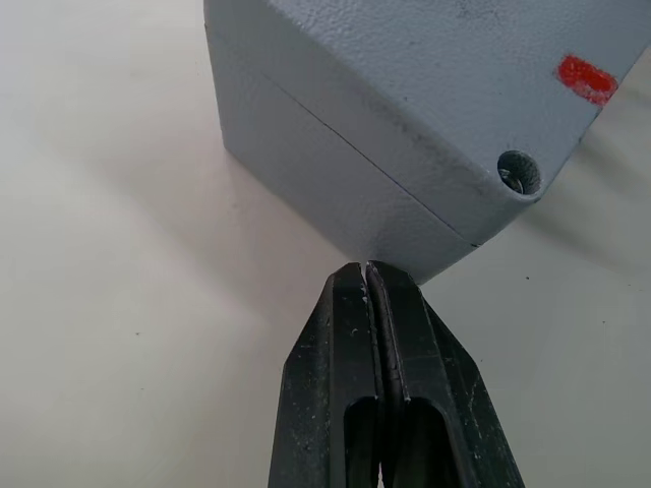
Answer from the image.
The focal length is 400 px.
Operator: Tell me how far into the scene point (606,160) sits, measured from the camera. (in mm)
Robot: Its depth is about 156 mm.
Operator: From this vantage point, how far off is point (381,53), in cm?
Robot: Approximately 6.6 cm.
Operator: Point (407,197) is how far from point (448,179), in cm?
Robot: It's about 1.0 cm.
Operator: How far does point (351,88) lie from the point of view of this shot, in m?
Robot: About 0.067 m from the camera.
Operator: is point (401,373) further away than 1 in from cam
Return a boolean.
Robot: True
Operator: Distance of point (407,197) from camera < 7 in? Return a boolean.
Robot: True
